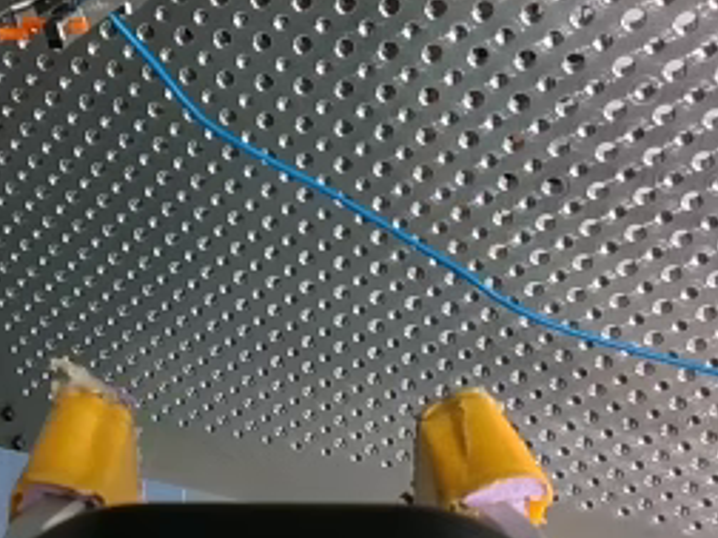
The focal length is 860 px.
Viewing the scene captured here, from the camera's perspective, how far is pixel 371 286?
0.473 m

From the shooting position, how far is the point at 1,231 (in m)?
0.511

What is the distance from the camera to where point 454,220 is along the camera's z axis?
1.440ft

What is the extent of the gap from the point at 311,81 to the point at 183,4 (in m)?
0.071

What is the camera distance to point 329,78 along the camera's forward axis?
410 millimetres

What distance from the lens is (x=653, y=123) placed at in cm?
39.1

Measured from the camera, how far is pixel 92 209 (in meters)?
0.486

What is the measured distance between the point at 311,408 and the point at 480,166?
0.200m

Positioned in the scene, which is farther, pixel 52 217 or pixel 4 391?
pixel 4 391

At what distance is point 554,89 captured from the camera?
391 millimetres

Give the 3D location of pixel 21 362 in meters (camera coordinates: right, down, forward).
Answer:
(-0.234, 0.065, 0.576)

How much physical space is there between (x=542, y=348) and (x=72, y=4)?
1.024 ft

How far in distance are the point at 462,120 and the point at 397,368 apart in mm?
160

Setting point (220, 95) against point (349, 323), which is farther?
point (349, 323)

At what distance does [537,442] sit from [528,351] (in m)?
0.068

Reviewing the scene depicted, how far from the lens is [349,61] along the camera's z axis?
1.322 feet

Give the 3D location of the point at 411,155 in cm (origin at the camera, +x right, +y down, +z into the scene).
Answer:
(2.5, -5.5, 42.4)

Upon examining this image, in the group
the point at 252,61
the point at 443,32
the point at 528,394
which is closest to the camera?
the point at 443,32

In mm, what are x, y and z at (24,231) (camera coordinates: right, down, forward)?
(-204, -23, 507)

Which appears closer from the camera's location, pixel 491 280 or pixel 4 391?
pixel 491 280

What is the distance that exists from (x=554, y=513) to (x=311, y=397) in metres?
0.164

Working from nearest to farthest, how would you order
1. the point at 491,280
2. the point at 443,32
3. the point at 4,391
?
the point at 443,32 → the point at 491,280 → the point at 4,391

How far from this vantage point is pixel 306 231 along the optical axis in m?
0.462
